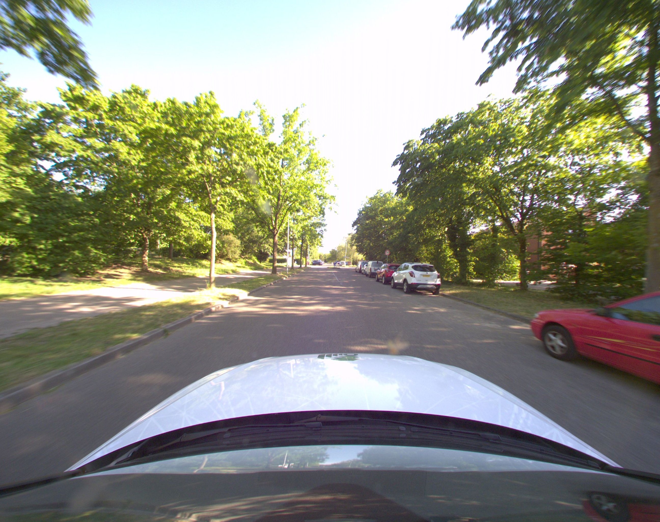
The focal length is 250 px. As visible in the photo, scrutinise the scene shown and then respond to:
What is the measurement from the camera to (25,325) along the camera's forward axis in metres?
5.17

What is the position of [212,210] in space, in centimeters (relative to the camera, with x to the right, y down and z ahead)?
(-533, -210, 1079)

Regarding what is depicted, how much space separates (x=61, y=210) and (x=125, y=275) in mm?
4768

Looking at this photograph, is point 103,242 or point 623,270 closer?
point 623,270

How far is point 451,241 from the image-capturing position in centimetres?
1677

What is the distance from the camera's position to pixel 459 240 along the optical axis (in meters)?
16.5

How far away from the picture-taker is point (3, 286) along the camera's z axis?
8895 mm

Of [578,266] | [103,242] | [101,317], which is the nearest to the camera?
[101,317]

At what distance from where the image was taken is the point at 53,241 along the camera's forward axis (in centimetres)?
1078

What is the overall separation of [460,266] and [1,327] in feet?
61.6

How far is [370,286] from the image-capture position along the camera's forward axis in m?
15.7

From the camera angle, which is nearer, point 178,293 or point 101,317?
point 101,317

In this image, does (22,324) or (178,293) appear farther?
(178,293)

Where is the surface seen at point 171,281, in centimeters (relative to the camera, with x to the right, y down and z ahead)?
(-980, 127, 1486)

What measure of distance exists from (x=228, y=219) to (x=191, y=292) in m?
10.7

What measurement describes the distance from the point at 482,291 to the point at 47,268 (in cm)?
2021

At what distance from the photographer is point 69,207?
11.2 meters

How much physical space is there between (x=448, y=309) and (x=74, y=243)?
17396 mm

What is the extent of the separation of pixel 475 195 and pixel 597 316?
33.8 feet

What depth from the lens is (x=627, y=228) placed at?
708 cm

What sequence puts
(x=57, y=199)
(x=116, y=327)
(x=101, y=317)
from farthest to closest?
(x=57, y=199) > (x=101, y=317) > (x=116, y=327)

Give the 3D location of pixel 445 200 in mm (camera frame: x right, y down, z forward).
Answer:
(5595, -2919, 12412)

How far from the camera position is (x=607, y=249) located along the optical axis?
319 inches
